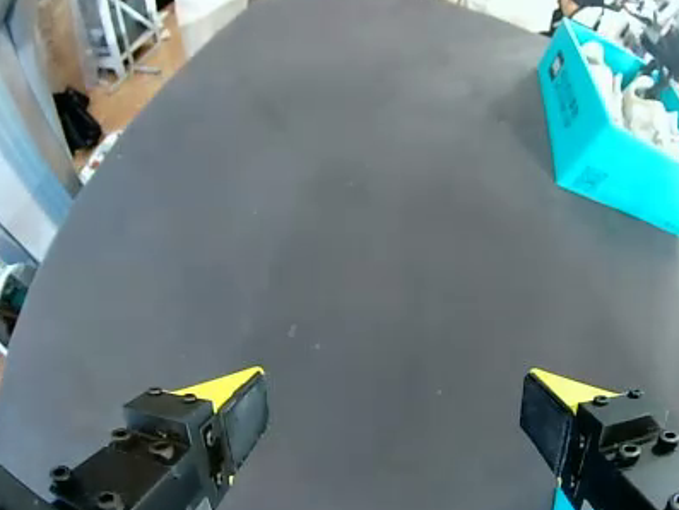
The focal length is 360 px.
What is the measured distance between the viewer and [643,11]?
243.9cm

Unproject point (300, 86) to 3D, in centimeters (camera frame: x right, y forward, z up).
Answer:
(-6.7, 50.8, 25.5)

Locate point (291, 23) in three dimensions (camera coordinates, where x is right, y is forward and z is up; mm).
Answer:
(-113, 608, 456)

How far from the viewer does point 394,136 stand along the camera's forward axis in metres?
0.470

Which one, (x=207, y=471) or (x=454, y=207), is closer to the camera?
(x=207, y=471)

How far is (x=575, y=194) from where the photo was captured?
0.451 meters

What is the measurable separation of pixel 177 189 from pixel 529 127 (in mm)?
539

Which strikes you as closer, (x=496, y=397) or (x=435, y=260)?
(x=496, y=397)

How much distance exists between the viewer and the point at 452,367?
331 millimetres

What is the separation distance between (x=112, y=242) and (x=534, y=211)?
0.538 metres

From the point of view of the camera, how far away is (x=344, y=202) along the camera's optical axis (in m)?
0.413

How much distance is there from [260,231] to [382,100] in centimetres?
27.9

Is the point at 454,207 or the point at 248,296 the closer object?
the point at 248,296

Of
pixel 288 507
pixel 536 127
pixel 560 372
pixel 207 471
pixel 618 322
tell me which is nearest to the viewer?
pixel 207 471

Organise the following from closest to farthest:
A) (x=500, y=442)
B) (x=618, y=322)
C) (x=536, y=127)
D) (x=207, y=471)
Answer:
1. (x=207, y=471)
2. (x=500, y=442)
3. (x=618, y=322)
4. (x=536, y=127)

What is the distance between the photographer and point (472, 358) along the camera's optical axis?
1.102ft

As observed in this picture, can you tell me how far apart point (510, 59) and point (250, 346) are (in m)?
0.724

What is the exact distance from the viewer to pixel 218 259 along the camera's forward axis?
371mm

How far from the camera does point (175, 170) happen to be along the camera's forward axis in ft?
1.385

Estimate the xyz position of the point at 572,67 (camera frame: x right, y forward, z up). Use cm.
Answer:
(37.4, 44.7, 31.5)

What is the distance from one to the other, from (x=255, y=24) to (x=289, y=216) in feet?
1.545

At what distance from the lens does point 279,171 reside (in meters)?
0.428

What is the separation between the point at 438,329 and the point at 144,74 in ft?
6.879
